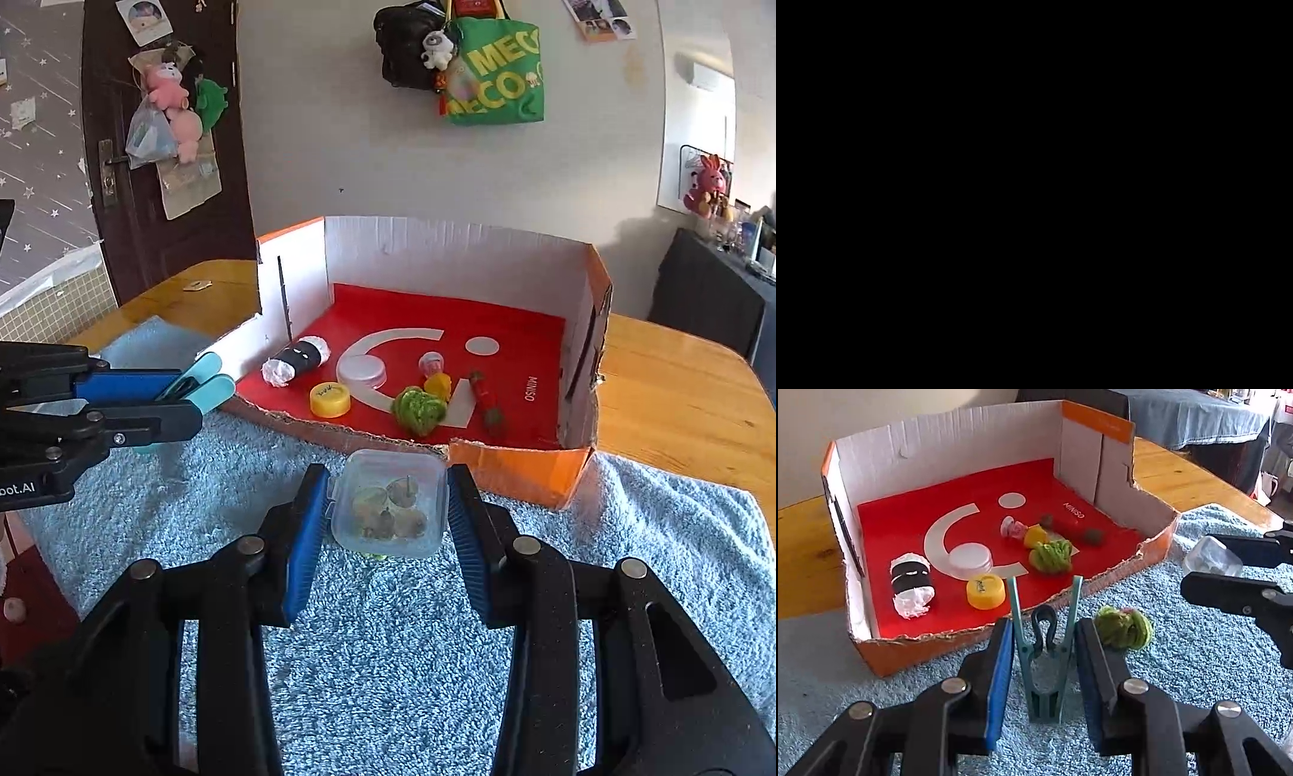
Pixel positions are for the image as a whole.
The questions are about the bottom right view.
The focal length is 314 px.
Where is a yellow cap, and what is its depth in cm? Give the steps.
Location: (985, 590)
Opposite edges: (985, 573), (985, 610)
Size in pixels = 610 - 573 = 37 px
Real size ≈ 2.9 cm
Depth = focal length · real size / size in pixels = 314 · 2.9 / 37 = 24.6 cm
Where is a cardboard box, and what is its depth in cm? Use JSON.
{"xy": [921, 648], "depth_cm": 17.8}
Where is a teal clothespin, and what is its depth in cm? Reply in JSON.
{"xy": [1043, 654], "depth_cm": 11.8}
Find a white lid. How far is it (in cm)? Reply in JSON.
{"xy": [969, 559], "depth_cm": 26.9}
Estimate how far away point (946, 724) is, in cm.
6.5
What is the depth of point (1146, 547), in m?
0.235
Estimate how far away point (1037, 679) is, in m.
0.115
